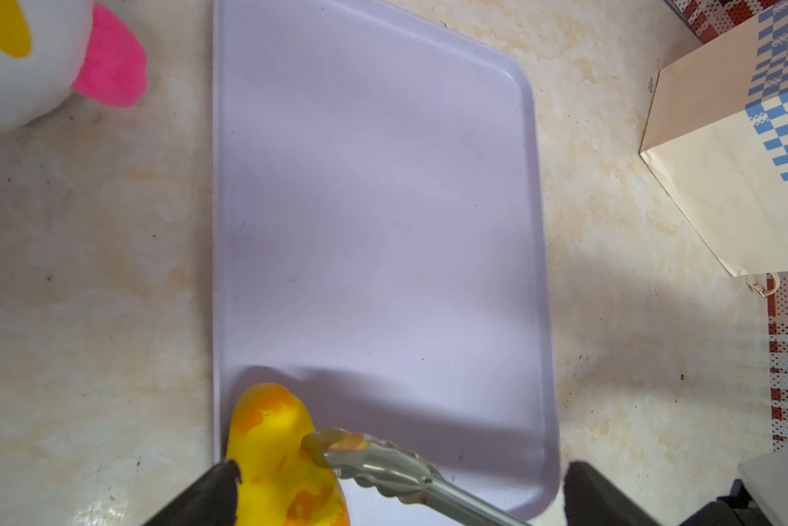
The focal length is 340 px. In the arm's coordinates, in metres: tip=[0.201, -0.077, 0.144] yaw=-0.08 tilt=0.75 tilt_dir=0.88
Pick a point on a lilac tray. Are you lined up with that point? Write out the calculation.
Lilac tray: at (381, 263)
Going straight down, the gripper lands at: (301, 408)
Offset right in the image: about 0.059 m
Offset up in the image: about 0.085 m
Image right, in the arm's axes = (cos(yaw), sin(yaw)) = (cos(-0.08), sin(-0.08)) = (0.997, -0.080)
Image up, in the arm's axes = (-sin(yaw), cos(yaw)) = (0.080, 0.997)
Move = offset right * image right + offset up * image up = 0.059 * (0.997, -0.080) + 0.085 * (0.080, 0.997) = (0.066, 0.080) m
Target = tip + move = (0.201, -0.077) + (0.066, 0.080) = (0.267, 0.003) m
Length of the move = sqrt(0.066^2 + 0.080^2) = 0.104 m
Lined up (within 0.02 m)? 0.104 >= 0.02, so no
